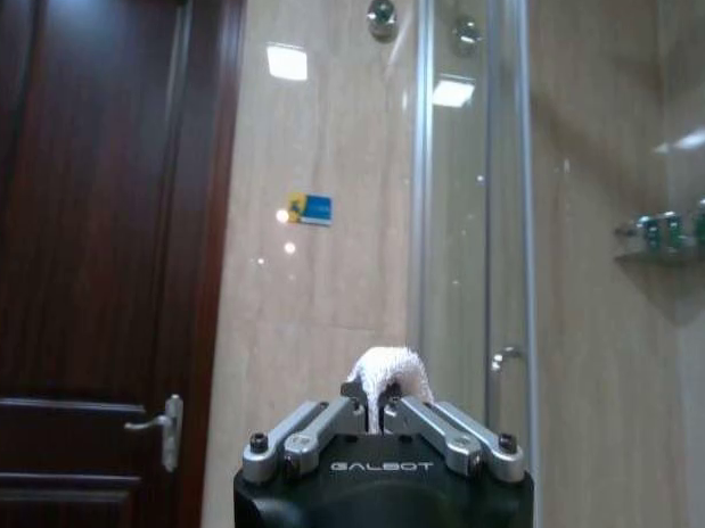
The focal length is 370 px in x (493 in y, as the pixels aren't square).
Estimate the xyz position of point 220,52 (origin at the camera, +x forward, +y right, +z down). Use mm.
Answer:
(1084, -386, -465)

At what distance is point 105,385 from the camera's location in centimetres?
102.2

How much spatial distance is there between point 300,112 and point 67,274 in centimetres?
75.5

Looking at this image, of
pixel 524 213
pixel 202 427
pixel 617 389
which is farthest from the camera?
pixel 617 389

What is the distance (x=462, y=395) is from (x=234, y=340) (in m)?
0.636

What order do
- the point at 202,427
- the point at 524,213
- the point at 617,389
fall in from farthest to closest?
the point at 617,389 > the point at 202,427 > the point at 524,213

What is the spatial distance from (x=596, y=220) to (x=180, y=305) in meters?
1.313

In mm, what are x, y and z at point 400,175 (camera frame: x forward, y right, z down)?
(1111, 144, -200)

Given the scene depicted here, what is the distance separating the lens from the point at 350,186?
108.9 centimetres

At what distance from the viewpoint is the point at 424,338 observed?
1.027 meters

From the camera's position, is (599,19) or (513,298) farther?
(599,19)

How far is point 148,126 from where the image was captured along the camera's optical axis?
113.6 centimetres

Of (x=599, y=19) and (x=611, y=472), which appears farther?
(x=599, y=19)

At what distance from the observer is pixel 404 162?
1.119 metres

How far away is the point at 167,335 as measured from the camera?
41.65 inches

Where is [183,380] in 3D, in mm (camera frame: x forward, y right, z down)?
(1045, -478, 248)

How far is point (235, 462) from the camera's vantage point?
37.12 inches

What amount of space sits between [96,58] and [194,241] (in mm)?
538

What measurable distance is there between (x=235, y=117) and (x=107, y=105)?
0.426 m

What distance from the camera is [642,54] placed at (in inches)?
51.67

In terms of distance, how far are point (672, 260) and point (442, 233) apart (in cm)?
74.6

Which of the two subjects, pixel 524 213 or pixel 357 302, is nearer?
pixel 524 213

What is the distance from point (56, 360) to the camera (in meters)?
1.015
